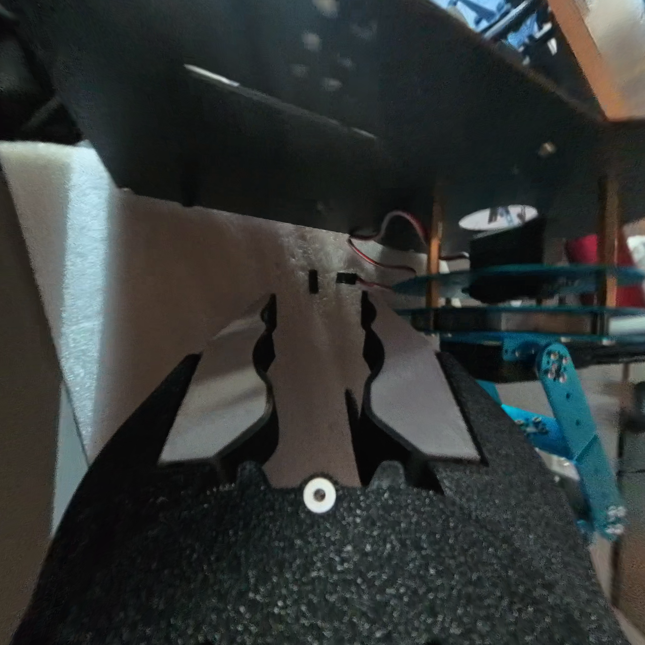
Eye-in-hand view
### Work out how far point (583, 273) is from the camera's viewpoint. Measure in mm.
112 millimetres

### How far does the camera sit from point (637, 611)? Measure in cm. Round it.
30 centimetres

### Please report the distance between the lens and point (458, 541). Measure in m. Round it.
0.05 metres

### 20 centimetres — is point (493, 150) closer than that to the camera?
yes

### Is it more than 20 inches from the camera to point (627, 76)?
yes

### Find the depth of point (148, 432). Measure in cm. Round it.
7 centimetres

